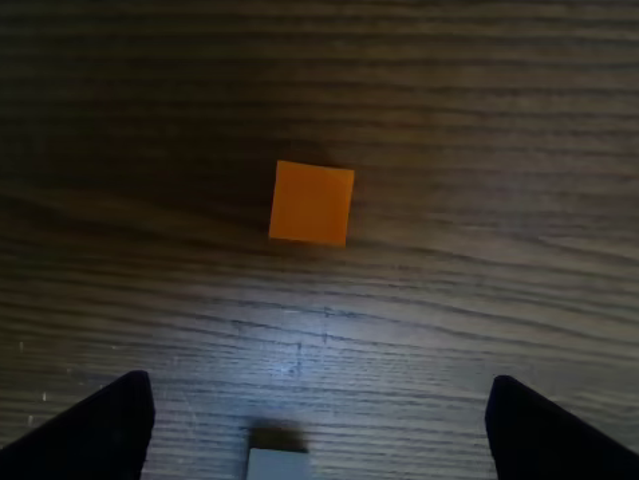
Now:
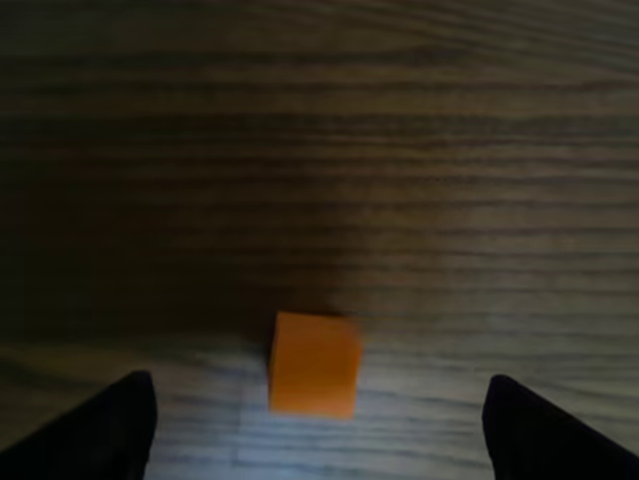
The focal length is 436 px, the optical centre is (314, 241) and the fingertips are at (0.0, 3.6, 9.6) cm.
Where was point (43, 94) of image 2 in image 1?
out of view
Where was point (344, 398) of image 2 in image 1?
[337, 221]
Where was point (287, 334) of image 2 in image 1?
[285, 174]
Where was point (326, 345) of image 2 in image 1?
[319, 177]
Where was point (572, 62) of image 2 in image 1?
out of view
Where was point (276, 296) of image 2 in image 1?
[277, 150]
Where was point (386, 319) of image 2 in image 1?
[380, 171]
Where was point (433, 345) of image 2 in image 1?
[423, 199]
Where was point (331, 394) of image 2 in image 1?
[325, 224]
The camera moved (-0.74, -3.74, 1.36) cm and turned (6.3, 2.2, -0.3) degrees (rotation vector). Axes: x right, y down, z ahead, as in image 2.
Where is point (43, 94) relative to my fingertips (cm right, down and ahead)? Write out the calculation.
In image 1: out of view, so can't triangulate
Depth ~ 14.7 cm
Right of the camera = (x - centre x) * depth / focal length = (43 - 314) * 14.7 / 436 = -9.1 cm
Down from the camera = (y - centre y) * depth / focal length = (94 - 241) * 14.7 / 436 = -5.0 cm
From the fingertips = (right, down, depth) - fingertips = (-9.1, -5.0, 14.7) - (0.0, 3.6, 9.6) = (-9.1, -8.6, 5.1) cm
If I closed now, would that point be between the fingertips? no
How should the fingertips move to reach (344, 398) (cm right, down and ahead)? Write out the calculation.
In image 1: (337, 221)
Lens distortion: small
With the camera's turn undone = (337, 221) rotated by (-6.3, -2.2, 0.3) degrees = (320, 269)
Shift in y = 269 - 398 = -129 px
Pixels from centre = 269 - 241 = 28 px
Depth = (focal length * move down - pixels from centre * move ahead) / shift = (436 * (-3.74) - 28 * 1.36) / (-129) = (-1630.64 - 38.08) / (-129) = -1668.72 / (-129) = 12.9 cm
Right of the camera = (x - centre x) * depth / focal length = (344 - 314) * 12.9 / 436 = 0.9 cm
Down from the camera = (y - centre y) * depth / focal length = (398 - 241) * 12.9 / 436 = 4.6 cm
From the fingertips = (right, down, depth) - fingertips = (0.9, 4.6, 12.9) - (0.0, 3.6, 9.6) = (0.9, 1.0, 3.3) cm
If I closed now, would that point be between the fingertips? no
